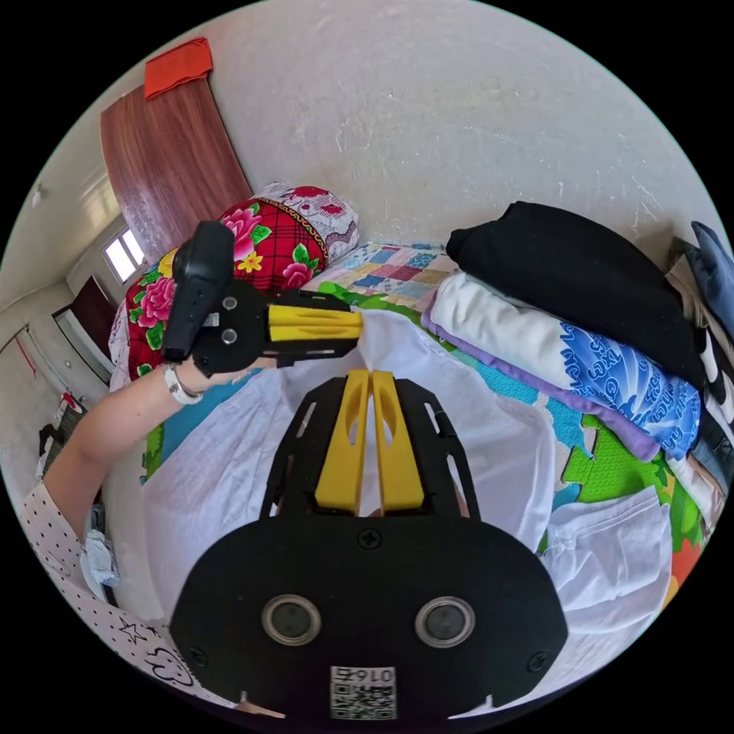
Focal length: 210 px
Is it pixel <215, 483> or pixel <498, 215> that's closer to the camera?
pixel <215, 483>

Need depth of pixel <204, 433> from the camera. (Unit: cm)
43.6cm

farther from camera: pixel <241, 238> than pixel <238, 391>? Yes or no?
yes

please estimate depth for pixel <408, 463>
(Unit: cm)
7.0cm

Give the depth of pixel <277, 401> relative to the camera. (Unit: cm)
42.4cm

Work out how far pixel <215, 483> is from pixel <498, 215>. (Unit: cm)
104.8cm

